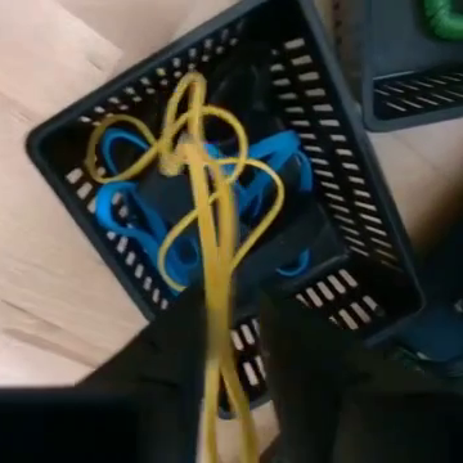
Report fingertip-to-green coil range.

0.179 metres.

